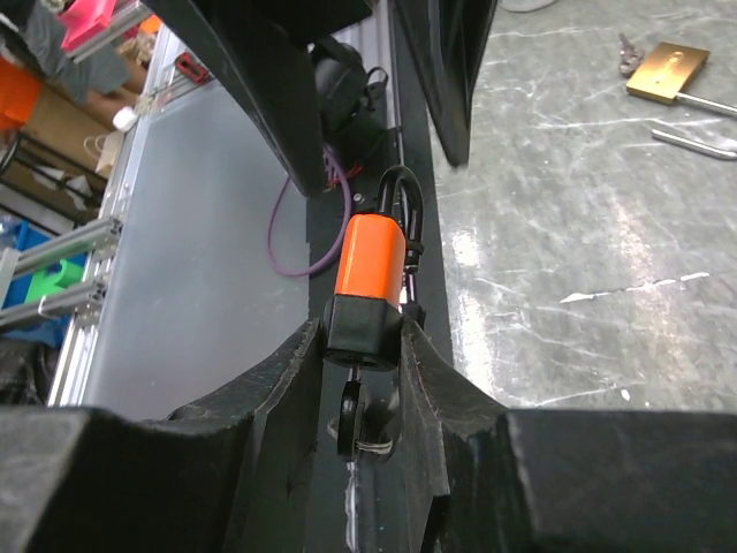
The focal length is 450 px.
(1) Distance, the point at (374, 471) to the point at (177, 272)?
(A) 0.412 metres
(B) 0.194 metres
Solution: (A)
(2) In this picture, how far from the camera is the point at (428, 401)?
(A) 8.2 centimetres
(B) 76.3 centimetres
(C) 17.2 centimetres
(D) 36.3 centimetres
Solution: (A)
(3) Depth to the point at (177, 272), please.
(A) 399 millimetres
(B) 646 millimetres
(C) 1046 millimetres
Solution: (B)
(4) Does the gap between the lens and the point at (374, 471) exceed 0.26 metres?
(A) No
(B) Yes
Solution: (B)
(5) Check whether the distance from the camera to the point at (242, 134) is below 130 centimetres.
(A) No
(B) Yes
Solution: (B)
